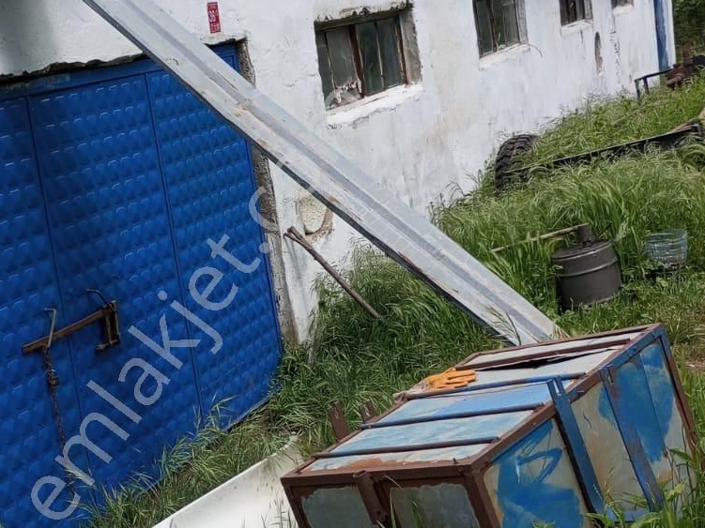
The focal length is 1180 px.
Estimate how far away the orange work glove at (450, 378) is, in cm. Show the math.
Opposite edges: (418, 388), (476, 373)
Actual size ≈ 23.9 cm
Apparent size = √((476 − 418)² + (388 − 373)²) = 60 px
Distance = focal length × actual size / apparent size = 1180 × 23.9 / 60 = 470.0 cm
